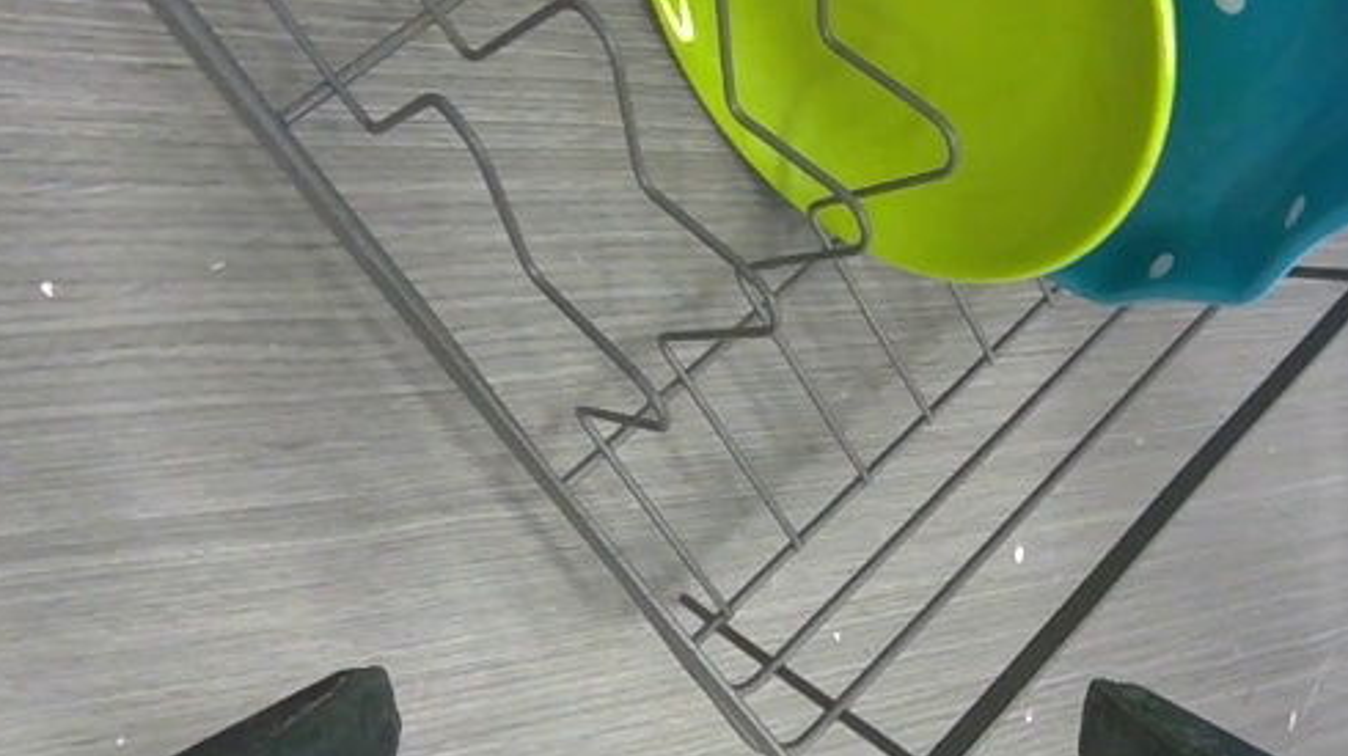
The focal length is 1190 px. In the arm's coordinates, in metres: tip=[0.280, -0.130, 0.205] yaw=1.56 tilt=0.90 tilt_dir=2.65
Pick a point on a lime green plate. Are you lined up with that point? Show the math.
Lime green plate: at (999, 4)
Spot straight below the gripper: (374, 546)
Offset right in the image ≈ 0.106 m
Offset up in the image ≈ 0.122 m
Image right, in the arm's axes = (cos(yaw), sin(yaw)) = (cos(1.56), sin(1.56)) = (0.011, 1.000)
Image up, in the arm's axes = (-sin(yaw), cos(yaw)) = (-1.000, 0.011)
Move = offset right * image right + offset up * image up = 0.106 * (0.011, 1.000) + 0.122 * (-1.000, 0.011) = (-0.121, 0.107) m
New position = tip + move = (0.280, -0.130) + (-0.121, 0.107) = (0.159, -0.023) m
Length of the move = sqrt((-0.121)^2 + 0.107^2) = 0.162 m
Lined up (within 0.02 m)? 0.162 >= 0.02, so no
